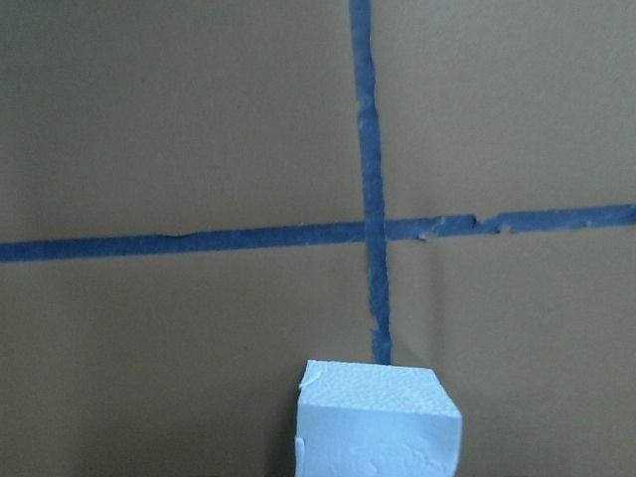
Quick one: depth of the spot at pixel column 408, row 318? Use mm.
220 millimeters.
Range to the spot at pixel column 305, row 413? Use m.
0.168 meters.
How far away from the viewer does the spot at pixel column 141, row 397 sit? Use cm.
22.6 centimeters.
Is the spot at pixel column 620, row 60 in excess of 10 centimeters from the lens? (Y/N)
Y.
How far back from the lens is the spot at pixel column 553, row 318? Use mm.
218 millimeters.
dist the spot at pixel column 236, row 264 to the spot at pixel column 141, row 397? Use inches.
3.2 inches.
